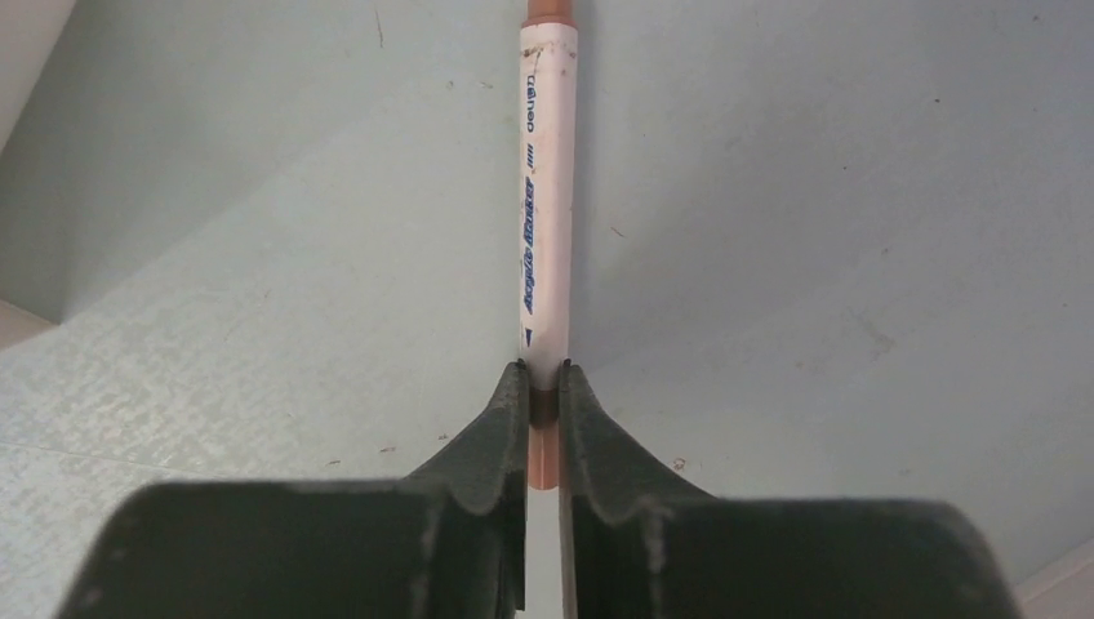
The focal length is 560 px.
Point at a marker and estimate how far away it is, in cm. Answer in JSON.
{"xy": [548, 31], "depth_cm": 11.9}
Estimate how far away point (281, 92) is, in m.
0.123
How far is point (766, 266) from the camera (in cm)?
15.4
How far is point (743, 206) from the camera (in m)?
0.148
